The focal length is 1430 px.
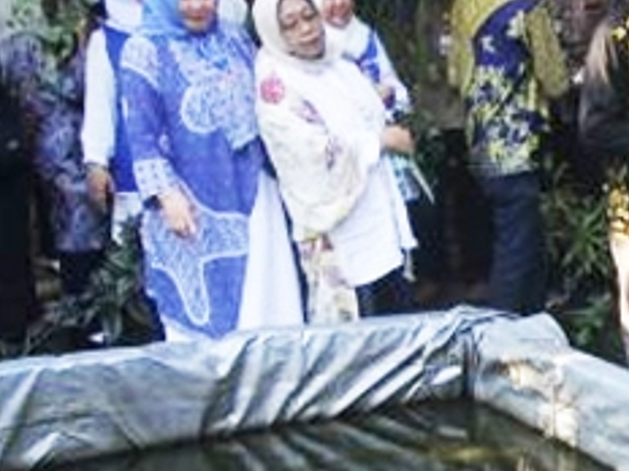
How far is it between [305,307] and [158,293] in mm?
535

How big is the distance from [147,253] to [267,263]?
0.41 m

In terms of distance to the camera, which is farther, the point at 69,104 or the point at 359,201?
the point at 69,104

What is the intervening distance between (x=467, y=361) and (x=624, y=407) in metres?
0.90

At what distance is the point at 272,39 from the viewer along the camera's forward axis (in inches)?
191

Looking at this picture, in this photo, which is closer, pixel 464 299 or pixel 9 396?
pixel 9 396

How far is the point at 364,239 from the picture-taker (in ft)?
16.6

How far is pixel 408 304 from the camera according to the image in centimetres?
542

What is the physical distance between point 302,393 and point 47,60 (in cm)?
204

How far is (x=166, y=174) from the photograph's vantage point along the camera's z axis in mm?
4803

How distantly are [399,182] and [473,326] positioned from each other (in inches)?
41.1

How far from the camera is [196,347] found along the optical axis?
4.67 metres

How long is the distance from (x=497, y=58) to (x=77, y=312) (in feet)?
6.20

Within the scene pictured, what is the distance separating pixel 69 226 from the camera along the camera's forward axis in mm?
5848

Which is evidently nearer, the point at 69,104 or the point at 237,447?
the point at 237,447

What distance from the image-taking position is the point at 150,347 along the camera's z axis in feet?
15.4

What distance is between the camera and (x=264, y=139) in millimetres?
4957

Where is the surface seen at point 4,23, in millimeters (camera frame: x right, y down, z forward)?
(-1296, -896, 6205)

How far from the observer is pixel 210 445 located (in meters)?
4.66

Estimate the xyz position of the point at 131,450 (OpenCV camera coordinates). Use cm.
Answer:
(-58, 69, 462)

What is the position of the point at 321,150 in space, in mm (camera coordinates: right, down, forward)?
(25, -289, 4864)
